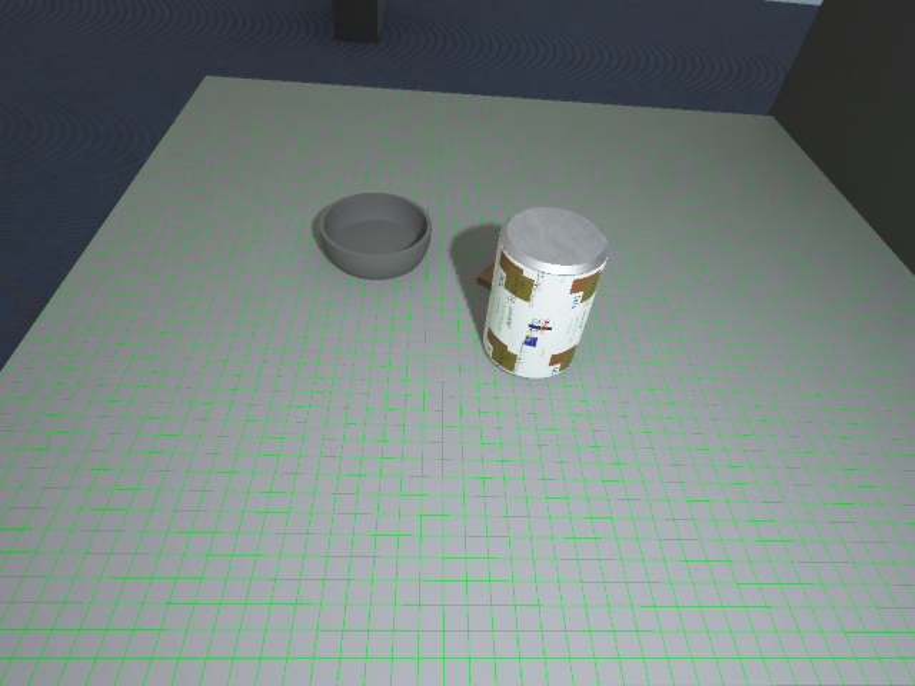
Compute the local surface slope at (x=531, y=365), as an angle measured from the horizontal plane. 90 degrees
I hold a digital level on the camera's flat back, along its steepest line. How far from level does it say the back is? 44 degrees
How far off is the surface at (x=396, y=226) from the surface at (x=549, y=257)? 23.2 centimetres
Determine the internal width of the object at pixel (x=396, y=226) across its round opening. 9.2 centimetres
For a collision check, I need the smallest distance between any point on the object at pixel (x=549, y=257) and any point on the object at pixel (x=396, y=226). 8.9 centimetres
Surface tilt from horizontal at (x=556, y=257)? 1 degree
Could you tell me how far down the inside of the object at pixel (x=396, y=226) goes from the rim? 2.6 centimetres
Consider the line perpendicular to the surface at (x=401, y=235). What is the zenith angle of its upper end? 1 degree
